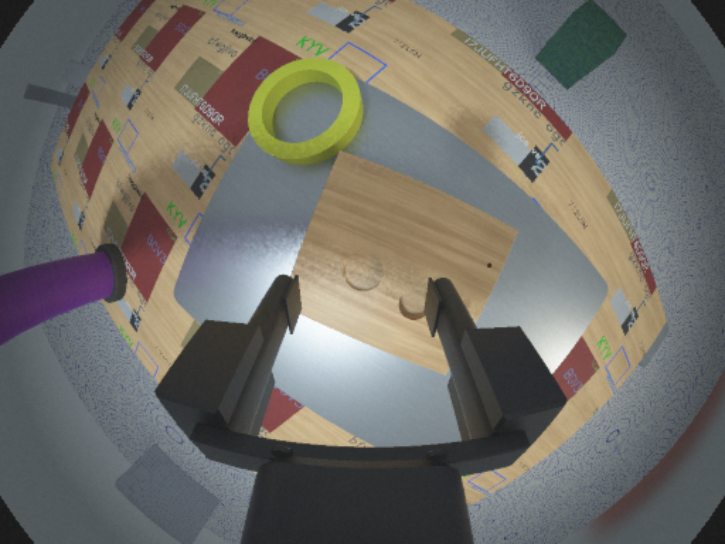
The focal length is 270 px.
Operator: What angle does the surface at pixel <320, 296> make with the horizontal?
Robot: 0°.
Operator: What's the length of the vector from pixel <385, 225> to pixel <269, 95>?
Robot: 7 inches.
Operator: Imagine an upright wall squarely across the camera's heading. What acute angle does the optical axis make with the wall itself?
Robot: 11°.
